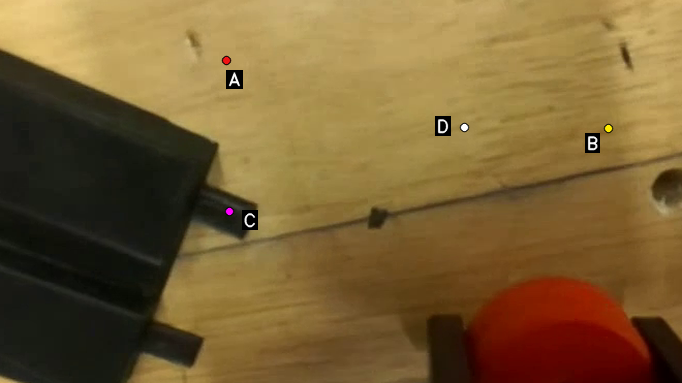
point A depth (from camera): 161 mm
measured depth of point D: 165 mm
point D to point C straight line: 54 mm
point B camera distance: 165 mm
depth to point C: 166 mm
